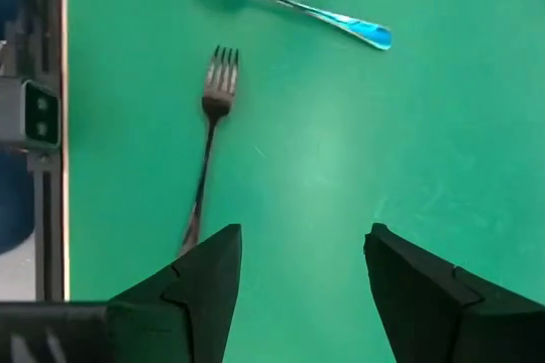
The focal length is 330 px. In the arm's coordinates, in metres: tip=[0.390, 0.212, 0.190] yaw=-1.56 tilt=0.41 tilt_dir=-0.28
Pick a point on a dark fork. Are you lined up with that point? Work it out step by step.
Dark fork: at (218, 97)
Where the gripper would land: (259, 209)
Gap right in the image ≈ -0.036 m
Gap up in the image ≈ 0.095 m
Image right, in the arm's axes = (cos(yaw), sin(yaw)) = (cos(-1.56), sin(-1.56)) = (0.011, -1.000)
Image up, in the arm's axes = (-sin(yaw), cos(yaw)) = (1.000, 0.011)
Move = gap right × image right + gap up × image up = -0.036 × (0.011, -1.000) + 0.095 × (1.000, 0.011) = (0.095, 0.037) m
Goal = tip + move = (0.390, 0.212) + (0.095, 0.037) = (0.485, 0.249) m
Length of the move = √(0.095² + 0.037²) = 0.102 m
Lined up (within 0.02 m)? 0.102 ≥ 0.02, so no
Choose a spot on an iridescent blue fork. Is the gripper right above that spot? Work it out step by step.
Iridescent blue fork: at (372, 33)
Where the gripper would land: (259, 209)
Gap right in the image ≈ 0.106 m
Gap up in the image ≈ 0.164 m
Image right, in the arm's axes = (cos(yaw), sin(yaw)) = (cos(-1.56), sin(-1.56)) = (0.011, -1.000)
Image up, in the arm's axes = (-sin(yaw), cos(yaw)) = (1.000, 0.011)
Move = gap right × image right + gap up × image up = 0.106 × (0.011, -1.000) + 0.164 × (1.000, 0.011) = (0.165, -0.104) m
Goal = tip + move = (0.390, 0.212) + (0.165, -0.104) = (0.555, 0.108) m
Length of the move = √(0.165² + (-0.104)²) = 0.195 m
Lined up (within 0.02 m)? 0.195 ≥ 0.02, so no
